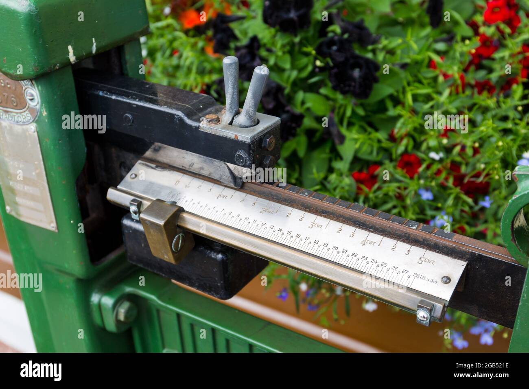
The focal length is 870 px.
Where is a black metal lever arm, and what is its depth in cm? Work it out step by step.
Position in the image: (168, 118)
Endpoints: (76, 84), (278, 156)
Size in the image = sqrt((278 - 76)^2 + (156 - 84)^2) = 214 px
Real size ≈ 21.0 cm
Depth = focal length * real size / size in the image = 870 * 21.0 / 214 = 85.4 cm
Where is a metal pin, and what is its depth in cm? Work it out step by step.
Position in the image: (230, 87)
Endpoints: (230, 123), (231, 55)
Size in the image = sqrt((231 - 230)^2 + (123 - 55)^2) = 68 px
Real size ≈ 6.2 cm
Depth = focal length * real size / size in the image = 870 * 6.2 / 68 = 79.3 cm
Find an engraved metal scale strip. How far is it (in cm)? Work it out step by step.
Position in the image: (298, 235)
Endpoints: (126, 177), (454, 285)
Size in the image = sqrt((454 - 126)^2 + (285 - 177)^2) = 345 px
Real size ≈ 32.0 cm
Depth = focal length * real size / size in the image = 870 * 32.0 / 345 = 80.7 cm
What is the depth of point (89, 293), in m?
0.996
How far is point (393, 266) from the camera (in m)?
0.772
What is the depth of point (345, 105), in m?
1.193
